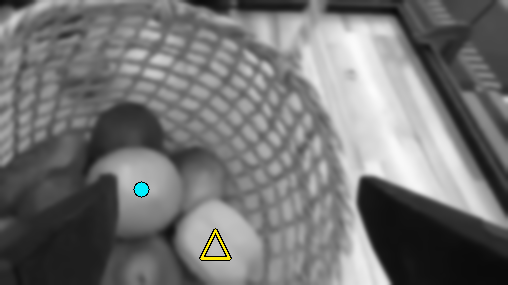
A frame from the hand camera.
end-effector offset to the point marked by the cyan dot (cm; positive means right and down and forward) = (-6.7, 9.3, 15.7)
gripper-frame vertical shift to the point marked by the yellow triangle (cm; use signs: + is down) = 14.6
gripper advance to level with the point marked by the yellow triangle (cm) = 15.6
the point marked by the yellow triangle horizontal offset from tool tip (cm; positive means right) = -0.6
